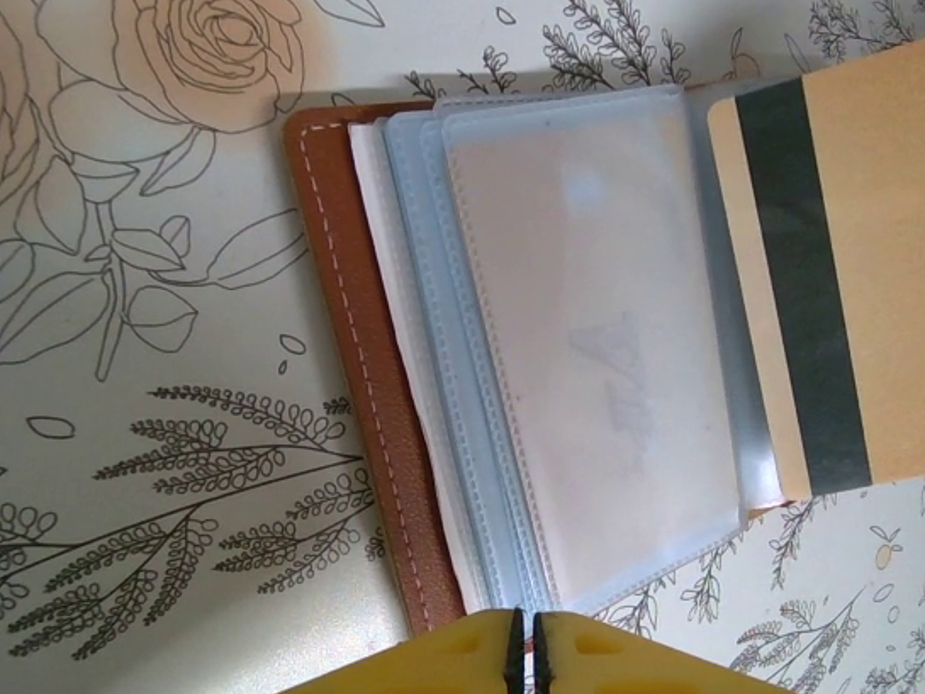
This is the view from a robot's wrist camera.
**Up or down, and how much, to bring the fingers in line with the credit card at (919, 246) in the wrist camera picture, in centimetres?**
4.3 up

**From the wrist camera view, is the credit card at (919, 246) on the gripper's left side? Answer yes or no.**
No

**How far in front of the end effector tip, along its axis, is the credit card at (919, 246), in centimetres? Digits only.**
6.1

